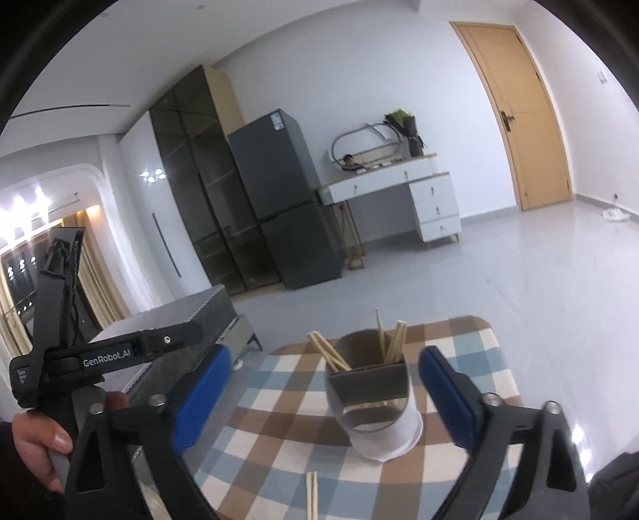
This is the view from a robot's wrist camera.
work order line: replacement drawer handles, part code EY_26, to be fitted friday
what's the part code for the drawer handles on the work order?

EY_26

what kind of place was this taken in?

a room in a home

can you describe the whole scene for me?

a hand-held gripper with blue pads is pointed at a container with wooden sticks in it, on a checked cloth in brown, blue and white. behind it is a bright room with white walls and a shiny pale floor. there's a dark fridge, a glass-front cabinet, a white dressing table with a mirror and a wooden door.

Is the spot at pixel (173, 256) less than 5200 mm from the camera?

yes

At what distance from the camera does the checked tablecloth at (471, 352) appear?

414 mm

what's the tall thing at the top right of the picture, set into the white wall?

a wooden door

